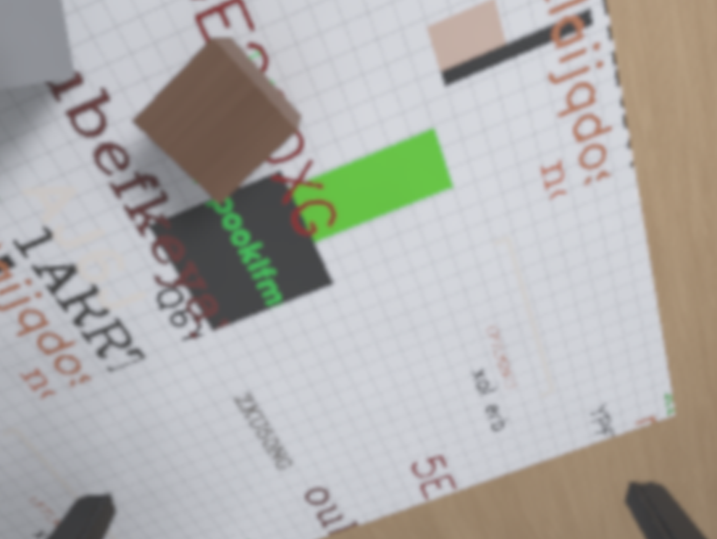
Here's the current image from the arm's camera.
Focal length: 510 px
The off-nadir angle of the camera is 25°.
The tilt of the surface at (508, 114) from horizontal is 0°.
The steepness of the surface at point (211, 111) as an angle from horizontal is 0°.
